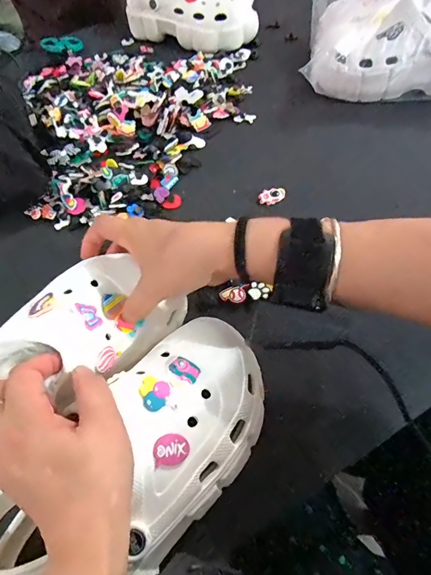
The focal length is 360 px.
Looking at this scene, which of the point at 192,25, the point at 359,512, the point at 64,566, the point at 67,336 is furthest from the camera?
the point at 192,25

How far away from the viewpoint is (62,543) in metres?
0.193

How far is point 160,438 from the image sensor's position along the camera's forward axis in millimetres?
251

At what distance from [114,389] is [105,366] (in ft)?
0.114

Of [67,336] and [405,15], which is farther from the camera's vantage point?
[405,15]

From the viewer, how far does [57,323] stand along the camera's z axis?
0.270 meters

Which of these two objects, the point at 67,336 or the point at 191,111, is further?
the point at 191,111

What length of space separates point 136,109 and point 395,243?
1.620 feet

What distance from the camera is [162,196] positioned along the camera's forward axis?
1.620 feet

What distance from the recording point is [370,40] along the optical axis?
535 mm

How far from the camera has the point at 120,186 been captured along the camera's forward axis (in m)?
0.495

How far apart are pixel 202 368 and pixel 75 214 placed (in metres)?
0.317

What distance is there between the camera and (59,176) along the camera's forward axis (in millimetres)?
522

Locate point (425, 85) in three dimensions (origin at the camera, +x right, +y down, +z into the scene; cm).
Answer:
(32.0, -30.8, 55.1)

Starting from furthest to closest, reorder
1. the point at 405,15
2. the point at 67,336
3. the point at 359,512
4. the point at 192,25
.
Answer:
the point at 192,25 → the point at 405,15 → the point at 359,512 → the point at 67,336

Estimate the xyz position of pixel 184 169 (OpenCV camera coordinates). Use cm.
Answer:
(-4.6, -17.2, 52.7)

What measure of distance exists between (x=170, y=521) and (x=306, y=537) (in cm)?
28.4

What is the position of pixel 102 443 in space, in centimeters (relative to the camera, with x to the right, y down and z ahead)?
(-6.6, 9.1, 21.1)

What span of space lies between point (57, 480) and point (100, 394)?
0.054 m

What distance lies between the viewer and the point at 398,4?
0.505m

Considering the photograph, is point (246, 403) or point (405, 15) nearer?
point (246, 403)

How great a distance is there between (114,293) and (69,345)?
0.068 m

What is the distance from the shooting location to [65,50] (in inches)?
28.13
